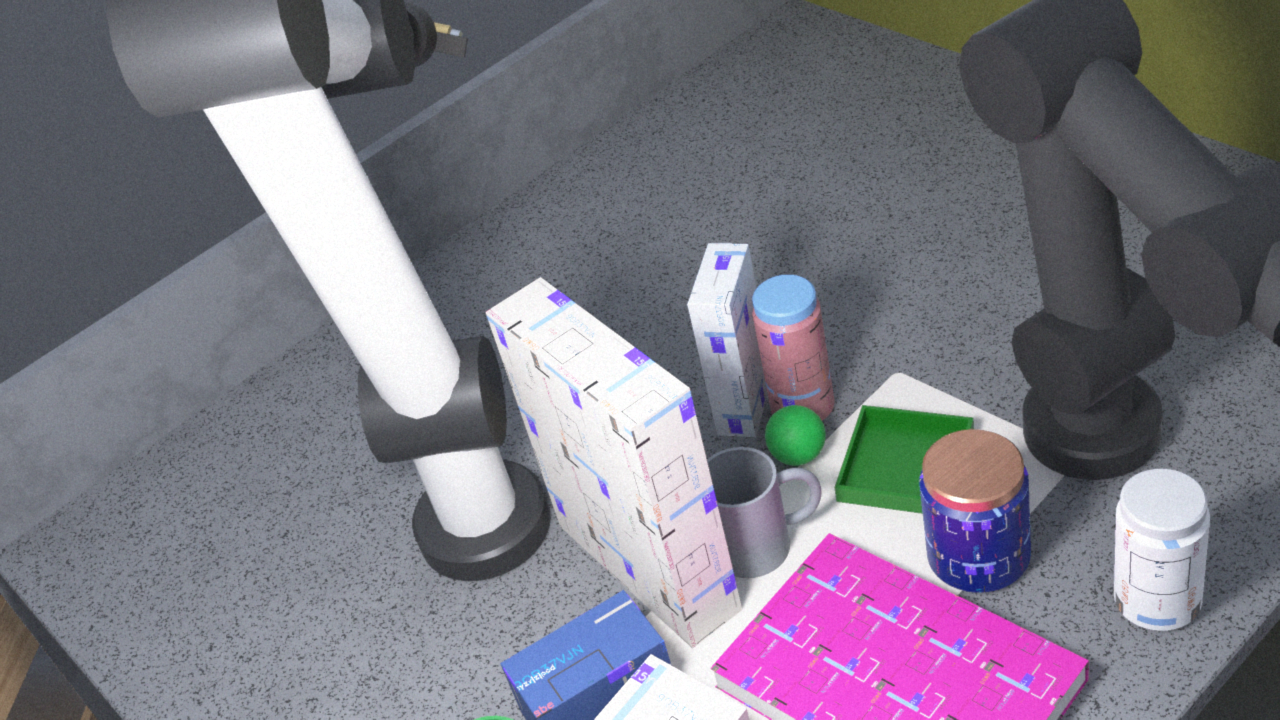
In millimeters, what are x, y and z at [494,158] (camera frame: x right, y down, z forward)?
(-174, -241, 1809)

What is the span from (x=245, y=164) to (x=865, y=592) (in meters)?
0.618

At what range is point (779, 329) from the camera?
138.2cm

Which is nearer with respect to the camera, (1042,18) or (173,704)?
(1042,18)

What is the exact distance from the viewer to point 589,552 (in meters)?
1.402

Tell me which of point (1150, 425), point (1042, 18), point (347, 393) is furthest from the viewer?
point (347, 393)

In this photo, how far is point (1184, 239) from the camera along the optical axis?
1092mm

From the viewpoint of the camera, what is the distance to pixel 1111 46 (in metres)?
1.136

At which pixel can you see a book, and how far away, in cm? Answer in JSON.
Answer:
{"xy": [890, 651], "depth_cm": 123.2}

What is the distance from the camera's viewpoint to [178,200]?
3152 mm

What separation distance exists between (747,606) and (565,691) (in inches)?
7.87

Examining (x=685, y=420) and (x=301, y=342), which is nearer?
(x=685, y=420)

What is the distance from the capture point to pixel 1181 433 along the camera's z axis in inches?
54.11

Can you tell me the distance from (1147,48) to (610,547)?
32.99 inches

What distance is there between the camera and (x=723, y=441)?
1478 mm

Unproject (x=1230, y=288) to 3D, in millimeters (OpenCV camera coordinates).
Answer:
(420, -51, 1077)

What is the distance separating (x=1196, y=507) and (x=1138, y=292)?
8.53 inches

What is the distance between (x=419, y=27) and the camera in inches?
56.69
